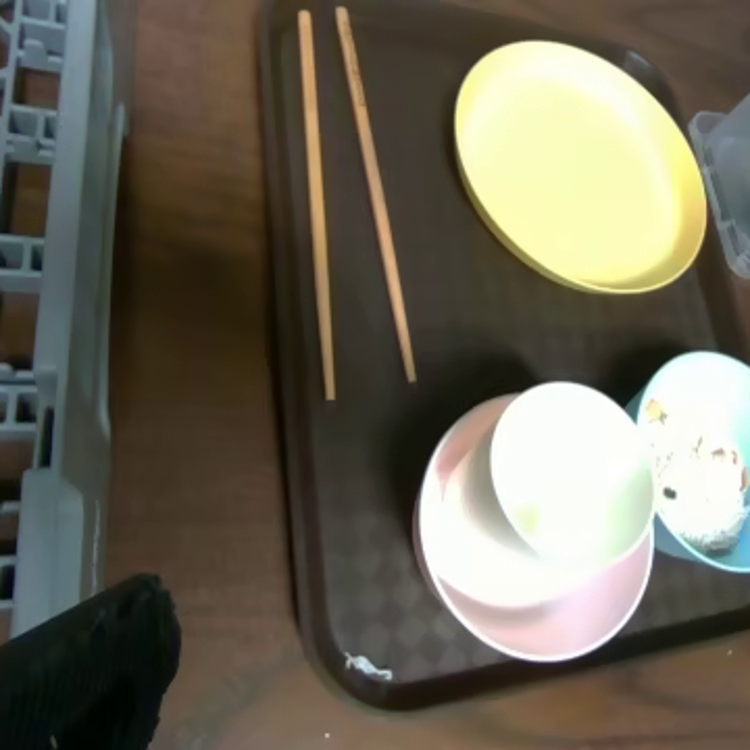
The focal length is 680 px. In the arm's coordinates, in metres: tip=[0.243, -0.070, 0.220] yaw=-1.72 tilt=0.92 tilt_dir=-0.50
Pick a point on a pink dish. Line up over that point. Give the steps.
Pink dish: pixel (561, 628)
Where the gripper would land: (258, 638)
Offset right in the image ~ 0.129 m
Offset up in the image ~ 0.005 m
Image right, in the arm's axes = (cos(yaw), sin(yaw)) = (cos(-1.72), sin(-1.72)) = (-0.149, -0.989)
Image up, in the arm's axes = (-sin(yaw), cos(yaw)) = (0.989, -0.149)
Move = offset right * image right + offset up * image up = 0.129 * (-0.149, -0.989) + 0.005 * (0.989, -0.149) = (-0.014, -0.128) m
New position = tip + move = (0.243, -0.070) + (-0.014, -0.128) = (0.229, -0.198) m
Length of the move = sqrt((-0.014)**2 + (-0.128)**2) = 0.129 m
Lined up already (within 0.02 m)? 0.129 >= 0.02, so no
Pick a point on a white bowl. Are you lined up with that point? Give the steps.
White bowl: pixel (567, 471)
Where the gripper would land: (258, 638)
Offset right in the image ~ 0.102 m
Offset up in the image ~ 0.063 m
Image right, in the arm's axes = (cos(yaw), sin(yaw)) = (cos(-1.72), sin(-1.72)) = (-0.149, -0.989)
Image up, in the arm's axes = (-sin(yaw), cos(yaw)) = (0.989, -0.149)
Move = offset right * image right + offset up * image up = 0.102 * (-0.149, -0.989) + 0.063 * (0.989, -0.149) = (0.047, -0.110) m
New position = tip + move = (0.243, -0.070) + (0.047, -0.110) = (0.290, -0.180) m
Length of the move = sqrt(0.047**2 + (-0.110)**2) = 0.120 m
Lined up (within 0.02 m)? 0.120 >= 0.02, so no
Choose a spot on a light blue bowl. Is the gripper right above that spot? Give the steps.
Light blue bowl: pixel (744, 426)
Where the gripper would land: (258, 638)
Offset right in the image ~ 0.270 m
Offset up in the image ~ 0.125 m
Image right, in the arm's axes = (cos(yaw), sin(yaw)) = (cos(-1.72), sin(-1.72)) = (-0.149, -0.989)
Image up, in the arm's axes = (-sin(yaw), cos(yaw)) = (0.989, -0.149)
Move = offset right * image right + offset up * image up = 0.270 * (-0.149, -0.989) + 0.125 * (0.989, -0.149) = (0.083, -0.286) m
New position = tip + move = (0.243, -0.070) + (0.083, -0.286) = (0.326, -0.356) m
Length of the move = sqrt(0.083**2 + (-0.286)**2) = 0.298 m
Lined up (within 0.02 m)? 0.298 >= 0.02, so no
